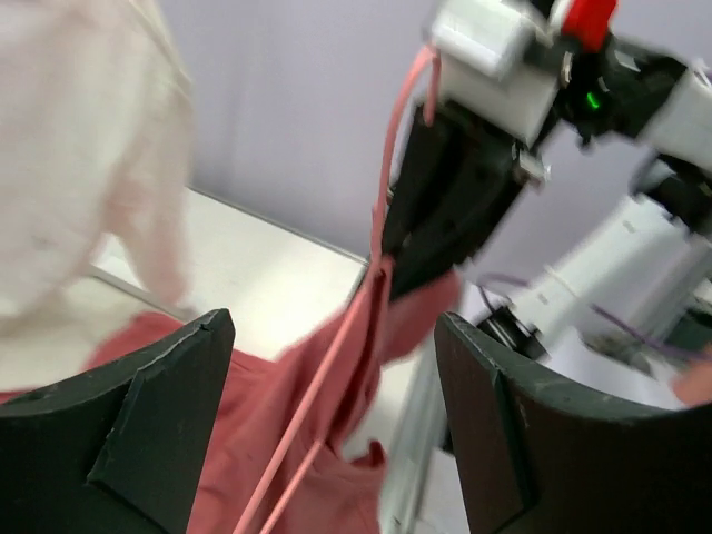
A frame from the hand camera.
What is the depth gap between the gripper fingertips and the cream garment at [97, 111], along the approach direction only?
Around 24.2 cm.

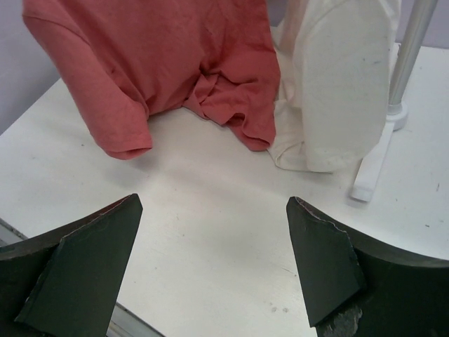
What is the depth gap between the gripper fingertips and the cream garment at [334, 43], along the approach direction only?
Around 15.2 cm.

